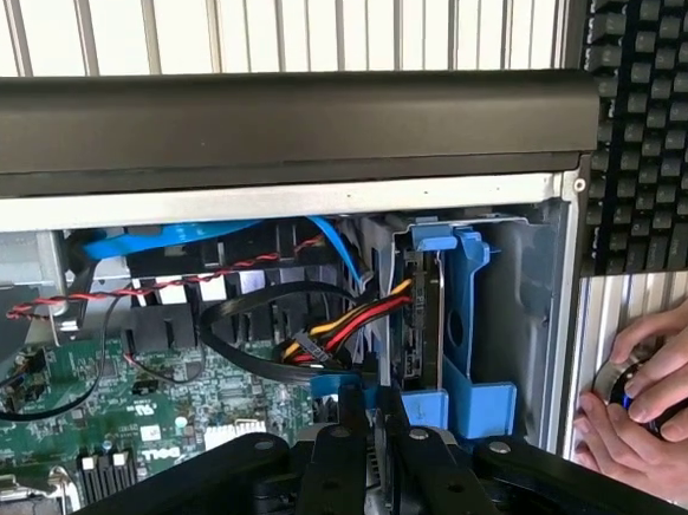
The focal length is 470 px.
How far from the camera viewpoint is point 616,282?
399mm

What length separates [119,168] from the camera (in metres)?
0.15

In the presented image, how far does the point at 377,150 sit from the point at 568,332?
11.2 cm

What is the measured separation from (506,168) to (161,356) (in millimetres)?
262

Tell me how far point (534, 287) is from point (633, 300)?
24.9 centimetres

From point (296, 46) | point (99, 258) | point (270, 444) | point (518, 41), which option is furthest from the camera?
point (518, 41)

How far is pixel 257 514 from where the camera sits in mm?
97

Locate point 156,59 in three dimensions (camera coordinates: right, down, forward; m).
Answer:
(-0.123, -0.130, 0.305)

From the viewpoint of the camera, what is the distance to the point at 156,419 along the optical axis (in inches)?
13.07

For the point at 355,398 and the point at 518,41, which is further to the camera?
the point at 518,41

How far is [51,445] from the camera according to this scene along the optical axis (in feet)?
1.06

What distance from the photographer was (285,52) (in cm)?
31.7

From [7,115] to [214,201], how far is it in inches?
2.67

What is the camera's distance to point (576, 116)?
0.17 m

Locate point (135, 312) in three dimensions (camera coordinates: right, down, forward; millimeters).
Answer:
(-108, 29, 237)

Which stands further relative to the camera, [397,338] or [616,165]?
[616,165]

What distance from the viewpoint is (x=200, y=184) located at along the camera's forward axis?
15.7 cm

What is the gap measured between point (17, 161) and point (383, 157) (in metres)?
0.12

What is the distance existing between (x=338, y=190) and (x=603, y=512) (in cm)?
11.9

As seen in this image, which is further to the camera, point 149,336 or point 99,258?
point 149,336

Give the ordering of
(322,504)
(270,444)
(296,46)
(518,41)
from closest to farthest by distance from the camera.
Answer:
(322,504) < (270,444) < (296,46) < (518,41)

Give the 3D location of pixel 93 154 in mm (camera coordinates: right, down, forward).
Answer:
(-81, -33, 148)

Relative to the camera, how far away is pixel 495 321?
0.831 feet
